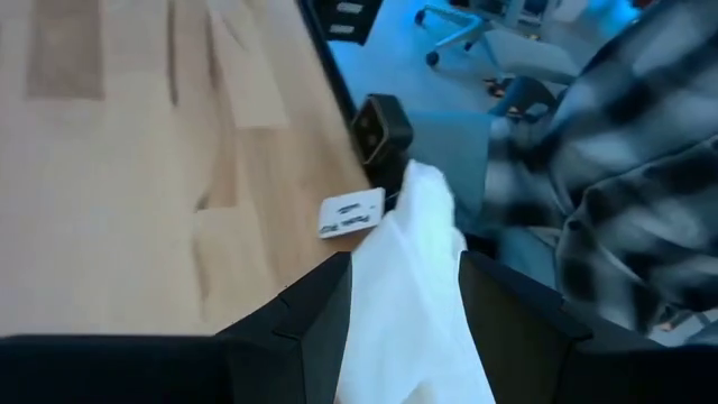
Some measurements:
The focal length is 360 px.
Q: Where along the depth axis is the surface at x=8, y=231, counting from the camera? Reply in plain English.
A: Roughly 19.9 centimeters.
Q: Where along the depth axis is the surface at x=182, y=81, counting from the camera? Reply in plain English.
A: Roughly 29.6 centimeters.
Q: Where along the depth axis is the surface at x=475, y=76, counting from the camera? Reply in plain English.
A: Roughly 222.7 centimeters.
